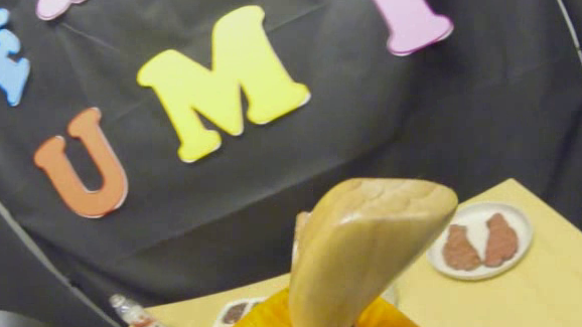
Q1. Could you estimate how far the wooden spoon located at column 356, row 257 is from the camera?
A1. 7.5 cm

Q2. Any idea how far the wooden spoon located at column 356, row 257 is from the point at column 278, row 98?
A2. 66.5 cm

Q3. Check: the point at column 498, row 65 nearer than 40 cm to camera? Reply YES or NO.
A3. NO

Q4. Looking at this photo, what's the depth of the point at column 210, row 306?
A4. 71.6 cm

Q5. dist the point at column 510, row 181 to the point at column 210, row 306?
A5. 79.3 cm

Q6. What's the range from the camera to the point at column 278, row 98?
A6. 71.0 cm

